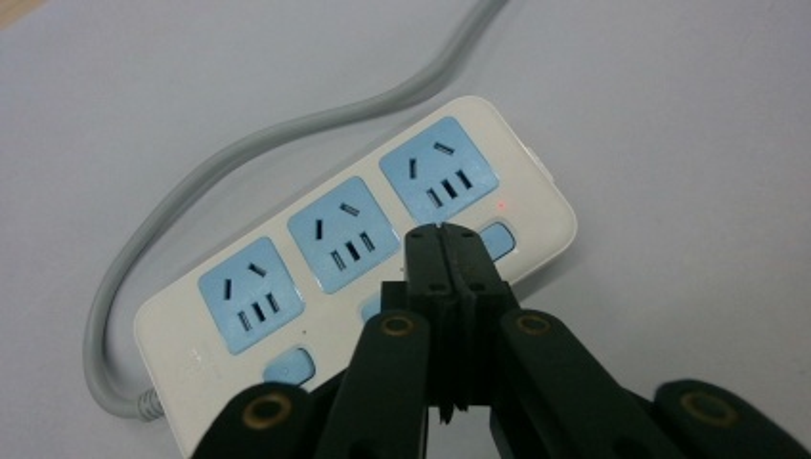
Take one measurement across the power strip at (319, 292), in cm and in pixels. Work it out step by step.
Physical size ≈ 16.5 cm
Edge pixels: (160, 391), (536, 159)
Apparent size = sqrt((536 - 160)^2 + (391 - 159)^2) = 442 px
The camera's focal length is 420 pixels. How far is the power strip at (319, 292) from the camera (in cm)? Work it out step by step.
Depth = focal length * physical size / apparent size = 420 * 16.5 / 442 = 15.7 cm
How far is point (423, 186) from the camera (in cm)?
15.5
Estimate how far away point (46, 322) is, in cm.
20.2
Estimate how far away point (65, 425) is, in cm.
18.9
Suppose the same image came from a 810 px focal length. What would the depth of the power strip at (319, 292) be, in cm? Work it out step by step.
Depth = focal length * physical size / apparent size = 810 * 16.5 / 442 = 30.2 cm
